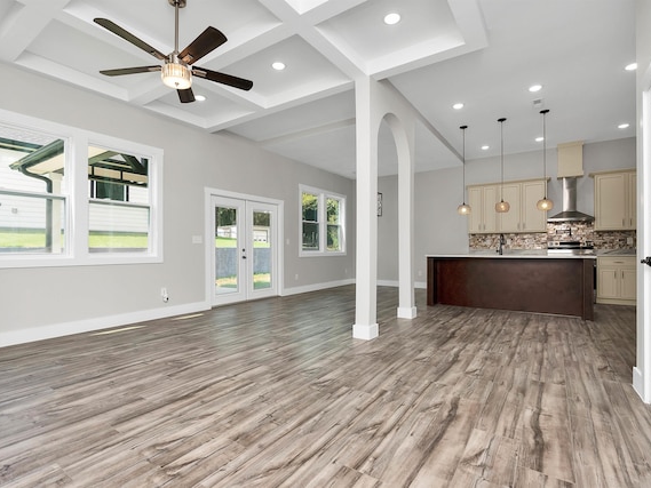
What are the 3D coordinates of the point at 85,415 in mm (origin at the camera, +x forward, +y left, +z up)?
(2121, 1504, -1073)

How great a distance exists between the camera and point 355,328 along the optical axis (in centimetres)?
398

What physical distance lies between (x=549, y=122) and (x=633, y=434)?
5419 mm

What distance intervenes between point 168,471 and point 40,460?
68cm

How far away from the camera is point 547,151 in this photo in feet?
24.3

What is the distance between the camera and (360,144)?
3998mm

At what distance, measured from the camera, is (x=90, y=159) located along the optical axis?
14.5 ft

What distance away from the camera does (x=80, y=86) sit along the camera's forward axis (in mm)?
4120

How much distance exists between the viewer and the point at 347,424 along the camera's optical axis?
2025mm

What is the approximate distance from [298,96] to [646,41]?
11.2 ft

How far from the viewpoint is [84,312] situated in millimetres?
4250

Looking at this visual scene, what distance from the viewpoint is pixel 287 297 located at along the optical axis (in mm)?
7190

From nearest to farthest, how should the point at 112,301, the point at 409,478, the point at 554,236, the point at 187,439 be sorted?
the point at 409,478
the point at 187,439
the point at 112,301
the point at 554,236

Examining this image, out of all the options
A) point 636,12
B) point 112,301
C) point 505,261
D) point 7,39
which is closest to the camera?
point 636,12

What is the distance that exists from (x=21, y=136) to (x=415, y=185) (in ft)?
25.8

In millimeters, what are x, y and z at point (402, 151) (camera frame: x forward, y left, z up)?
(4997, -1110, 1346)

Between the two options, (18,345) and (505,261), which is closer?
(18,345)

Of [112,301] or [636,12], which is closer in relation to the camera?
[636,12]

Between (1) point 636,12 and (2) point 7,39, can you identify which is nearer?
(1) point 636,12

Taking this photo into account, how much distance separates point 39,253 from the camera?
156 inches

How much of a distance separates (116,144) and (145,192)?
748 millimetres

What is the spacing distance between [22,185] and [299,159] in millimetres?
5057

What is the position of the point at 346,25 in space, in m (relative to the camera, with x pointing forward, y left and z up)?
(3.31, -0.20, 2.11)
